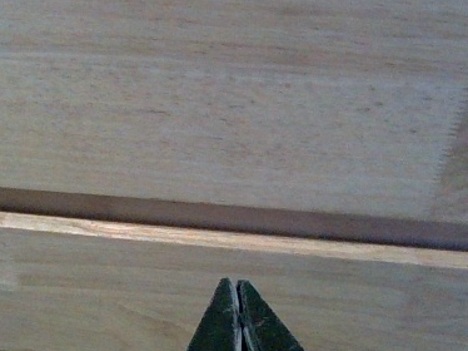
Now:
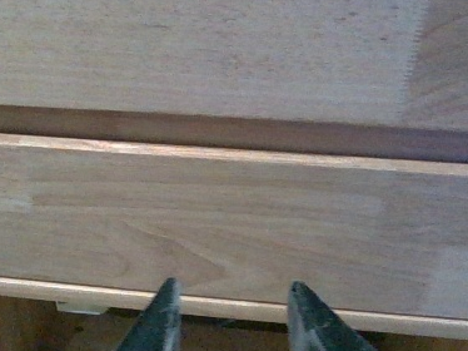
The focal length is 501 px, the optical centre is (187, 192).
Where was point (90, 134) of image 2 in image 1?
[81, 214]
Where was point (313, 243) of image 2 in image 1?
[326, 331]
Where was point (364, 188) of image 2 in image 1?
[385, 280]
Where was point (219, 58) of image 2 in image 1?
[224, 146]
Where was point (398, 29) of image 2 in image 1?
[431, 121]
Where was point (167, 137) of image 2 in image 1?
[165, 220]
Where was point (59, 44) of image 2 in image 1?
[43, 127]
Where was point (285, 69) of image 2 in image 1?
[300, 159]
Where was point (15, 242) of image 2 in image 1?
[2, 318]
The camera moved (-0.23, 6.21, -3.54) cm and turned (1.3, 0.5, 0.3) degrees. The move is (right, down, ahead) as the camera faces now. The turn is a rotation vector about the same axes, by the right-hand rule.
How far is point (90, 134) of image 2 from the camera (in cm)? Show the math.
In image 1: (81, 214)
Lens distortion: small
With the camera's turn undone = (81, 214) rotated by (-1.3, -0.5, -0.3) degrees = (76, 226)
Shift in y = 226 - 134 = 92 px
Pixels from centre = 226 - 192 = 34 px
Depth = (focal length * move down - pixels from centre * move ahead) / shift = (501 * 6.21 - 34 * (-3.54)) / 92 = (3111.21 - (-120.36)) / 92 = 3231.57 / 92 = 35.1 cm
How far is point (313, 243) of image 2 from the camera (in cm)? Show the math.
In image 1: (326, 331)
Lens distortion: small
With the camera's turn undone = (326, 331) rotated by (-1.3, -0.5, -0.3) degrees = (323, 342)
Shift in y = 342 - 243 = 99 px
Pixels from centre = 342 - 192 = 150 px
Depth = (focal length * move down - pixels from centre * move ahead) / shift = (501 * 6.21 - 150 * (-3.54)) / 99 = (3111.21 - (-531)) / 99 = 3642.21 / 99 = 36.8 cm
